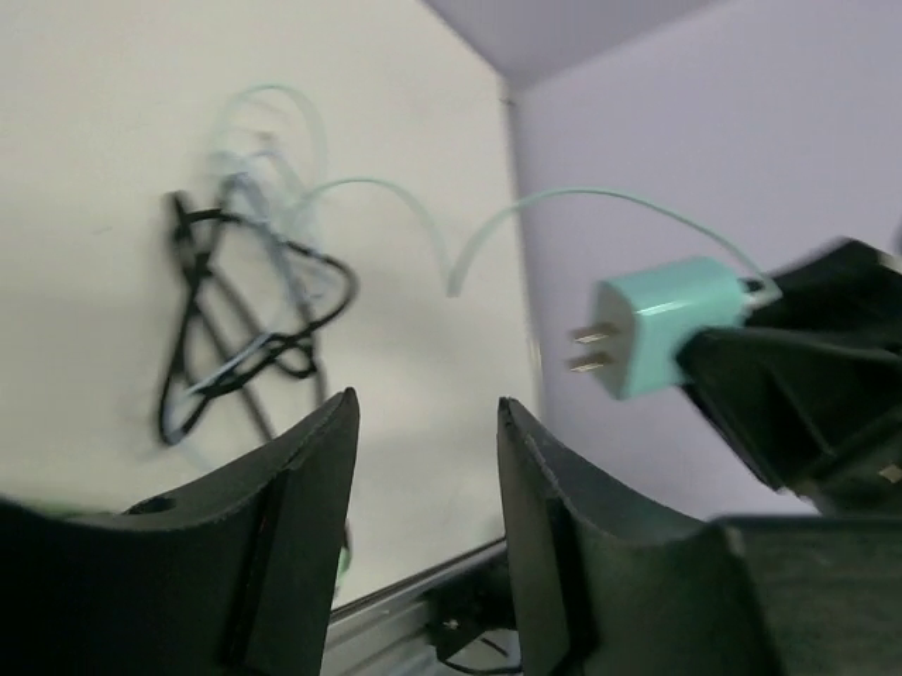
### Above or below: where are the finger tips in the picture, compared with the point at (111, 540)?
above

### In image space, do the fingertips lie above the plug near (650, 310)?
no

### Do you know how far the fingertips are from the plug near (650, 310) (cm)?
7.8

